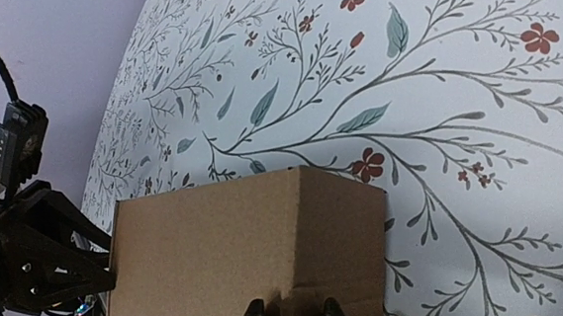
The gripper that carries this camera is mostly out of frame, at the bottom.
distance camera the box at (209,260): 120 mm
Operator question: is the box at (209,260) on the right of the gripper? No
